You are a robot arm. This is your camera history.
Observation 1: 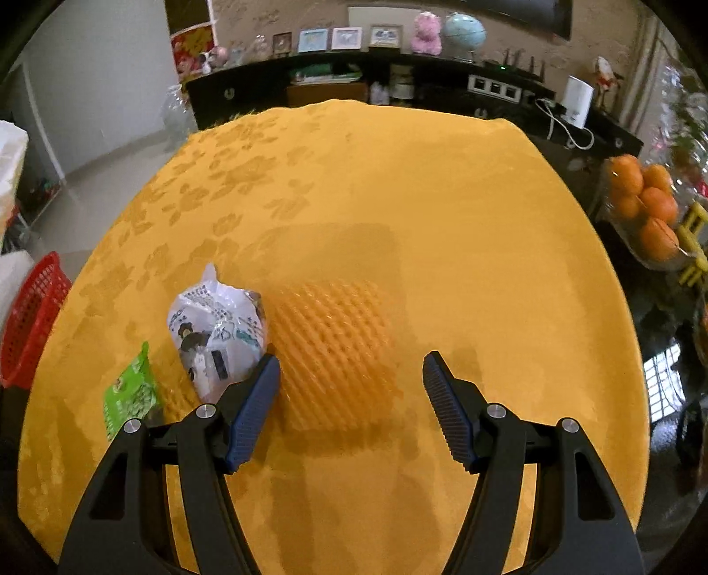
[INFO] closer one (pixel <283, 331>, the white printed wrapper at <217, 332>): white printed wrapper at <217, 332>
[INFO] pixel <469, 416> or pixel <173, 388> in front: pixel <469, 416>
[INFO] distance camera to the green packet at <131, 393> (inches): 3.5
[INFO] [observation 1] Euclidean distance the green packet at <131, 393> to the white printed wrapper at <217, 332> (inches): 2.2
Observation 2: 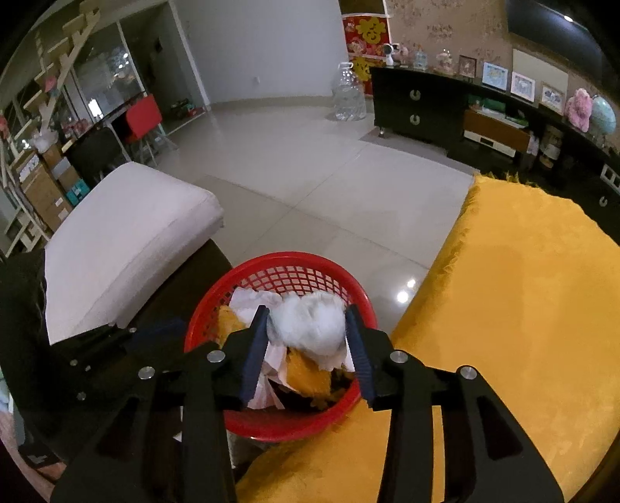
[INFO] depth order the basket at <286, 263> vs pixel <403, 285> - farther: pixel <403, 285>
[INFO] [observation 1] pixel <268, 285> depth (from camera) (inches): 6.3
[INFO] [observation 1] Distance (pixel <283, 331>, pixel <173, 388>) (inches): 2.9
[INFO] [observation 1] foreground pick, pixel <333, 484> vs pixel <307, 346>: pixel <333, 484>
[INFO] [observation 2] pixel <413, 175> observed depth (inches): 36.2
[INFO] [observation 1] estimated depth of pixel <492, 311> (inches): 5.7
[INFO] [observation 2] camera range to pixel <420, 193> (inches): 33.2
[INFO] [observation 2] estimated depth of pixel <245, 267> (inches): 10.7
